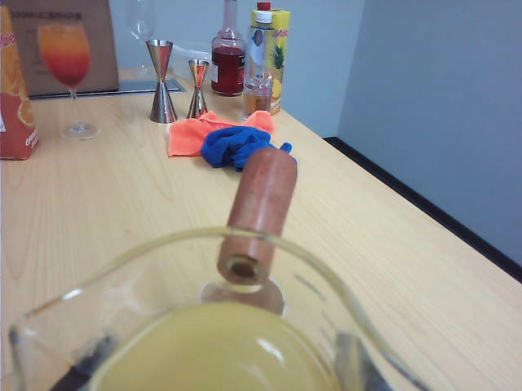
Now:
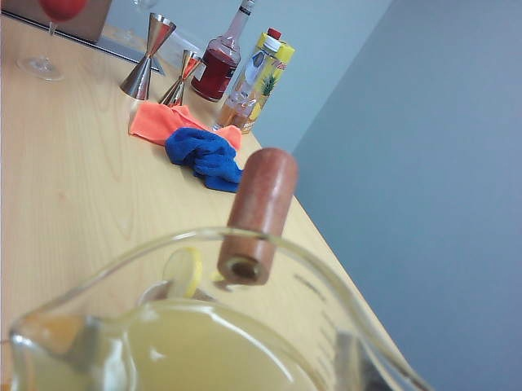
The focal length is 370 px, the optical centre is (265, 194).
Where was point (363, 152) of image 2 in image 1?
[412, 79]
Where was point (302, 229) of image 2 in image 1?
[358, 182]
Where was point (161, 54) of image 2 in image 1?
[177, 74]
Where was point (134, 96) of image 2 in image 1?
[165, 121]
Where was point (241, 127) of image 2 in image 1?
[268, 108]
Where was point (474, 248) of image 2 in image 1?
out of view
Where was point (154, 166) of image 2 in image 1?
[199, 176]
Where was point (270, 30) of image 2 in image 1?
[259, 4]
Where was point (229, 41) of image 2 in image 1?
[228, 32]
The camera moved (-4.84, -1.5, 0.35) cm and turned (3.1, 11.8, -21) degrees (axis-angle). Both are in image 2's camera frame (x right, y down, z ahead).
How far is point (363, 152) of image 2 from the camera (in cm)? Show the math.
In image 1: (412, 79)
Lens distortion: small
With the camera's turn undone = (412, 79) rotated by (-3.1, -11.8, 21) degrees = (355, 149)
Parallax in x = 355 − 363 = -8 px, too small to triangulate
Estimated depth ≈ 210.7 cm
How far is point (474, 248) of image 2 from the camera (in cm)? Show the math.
In image 1: out of view, so can't triangulate
Estimated depth ≈ 155.5 cm
